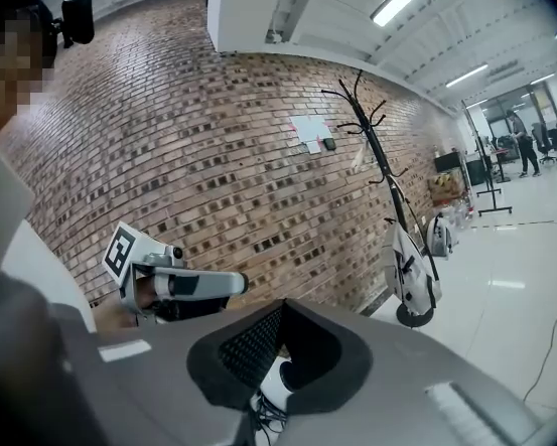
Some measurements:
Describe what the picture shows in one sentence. A tilted wide-angle view of an office-like room shows a brick wall, a dark coat stand with bags hanging from it, a shiny white floor, a person in the background, and a gripper device with a black-and-white marker at the left.
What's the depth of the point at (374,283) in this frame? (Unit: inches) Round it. Looks like 43 inches.
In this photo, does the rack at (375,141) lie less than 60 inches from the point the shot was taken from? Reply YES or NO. YES
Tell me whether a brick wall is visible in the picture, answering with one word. Yes
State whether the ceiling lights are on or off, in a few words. Switched on
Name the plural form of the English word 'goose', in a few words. Geese
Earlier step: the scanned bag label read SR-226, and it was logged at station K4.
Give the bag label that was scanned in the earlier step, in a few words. SR-226
